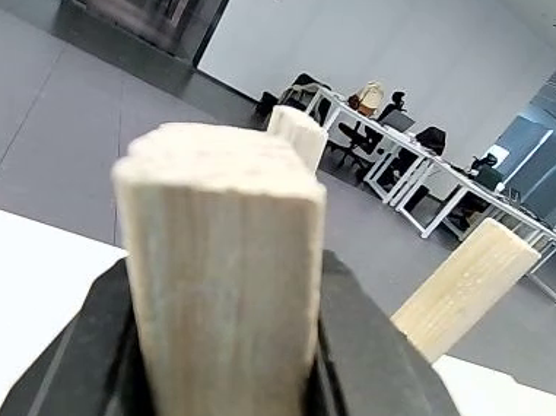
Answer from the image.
How far apart are point (216, 260) and point (3, 221) in real space, point to point? Report lengths in centimeters.
=> Around 38.8 cm.
How far apart are point (304, 170) and point (145, 143) in real space, point to point? Report lengths in centimeters.
=> Around 2.4 cm.
How far apart are point (31, 334) and point (206, 275) in real space, point to point? Report lengths in centimeters.
=> Around 30.3 cm.
